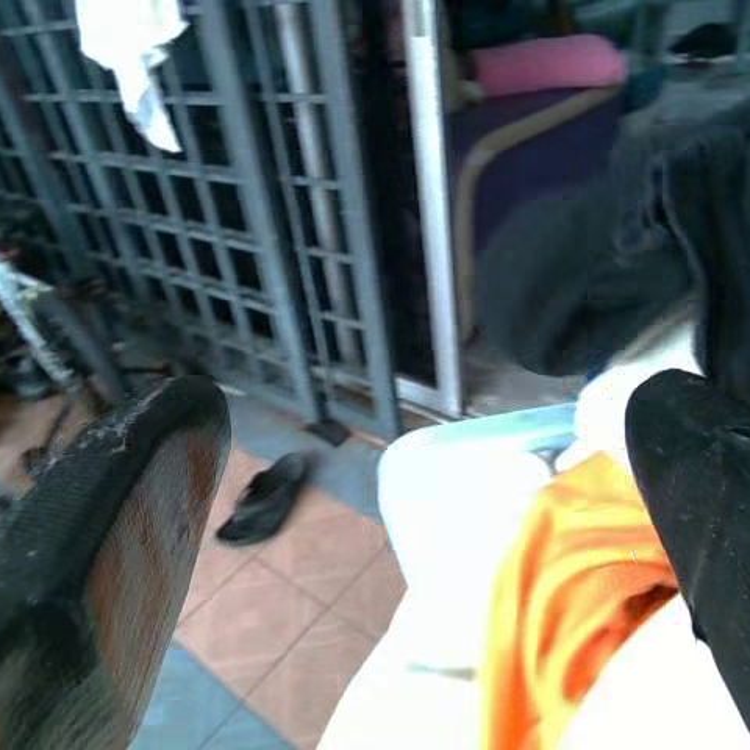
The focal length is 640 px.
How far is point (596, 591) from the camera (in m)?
0.206
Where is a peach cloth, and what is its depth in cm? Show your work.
Location: (586, 574)
Opposite edges: (501, 567), (612, 653)
Size in the image = √((612 - 501)² + (653 - 567)²) = 140 px
Physical size ≈ 4.9 cm
Distance = focal length × physical size / size in the image = 640 × 4.9 / 140 = 22.4 cm
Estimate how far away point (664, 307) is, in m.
0.216
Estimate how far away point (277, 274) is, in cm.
114.0
